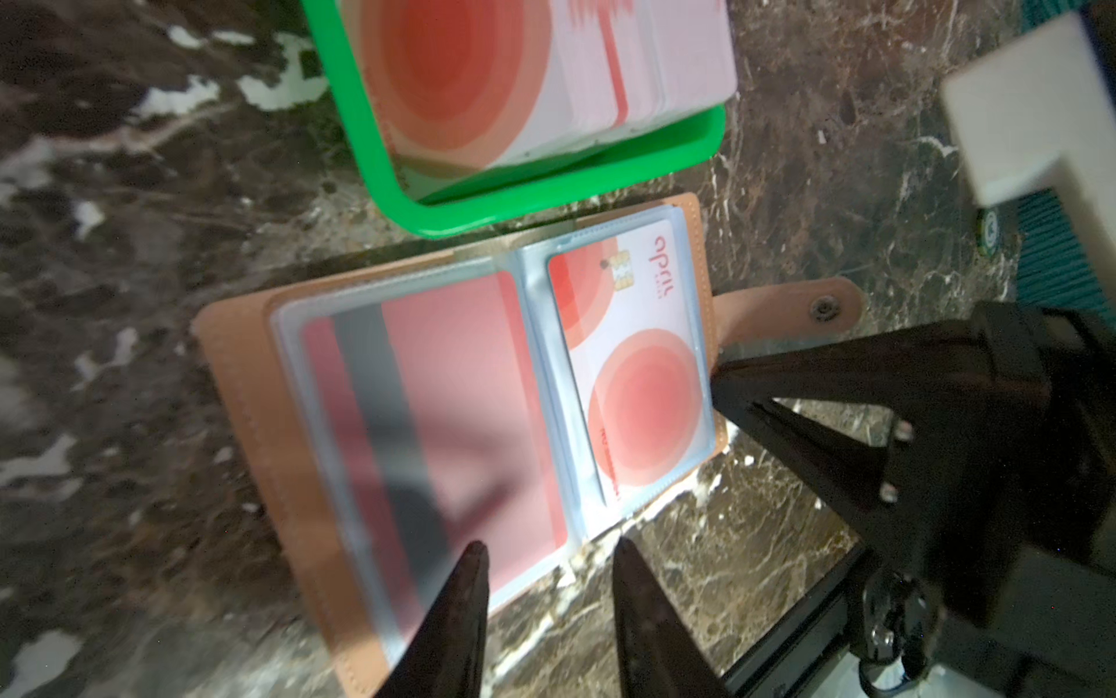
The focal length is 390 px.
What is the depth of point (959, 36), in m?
0.267
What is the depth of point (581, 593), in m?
0.143
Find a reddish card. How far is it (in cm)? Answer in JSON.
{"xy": [460, 409], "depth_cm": 10.7}
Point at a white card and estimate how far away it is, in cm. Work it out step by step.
Location: (640, 385)
Edge pixels: (607, 239), (666, 475)
Apparent size = sqrt((666 - 607)^2 + (475 - 239)^2) = 243 px
Physical size: about 8.4 cm
Distance from the camera = focal length * physical size / apparent size = 390 * 8.4 / 243 = 13.5 cm
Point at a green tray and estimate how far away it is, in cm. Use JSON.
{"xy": [544, 200], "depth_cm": 8.4}
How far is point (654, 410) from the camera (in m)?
0.142
